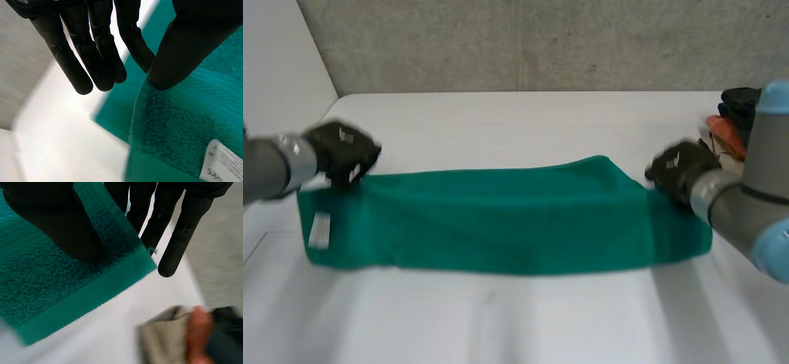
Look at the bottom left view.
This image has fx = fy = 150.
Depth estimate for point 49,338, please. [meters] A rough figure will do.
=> 0.17 m
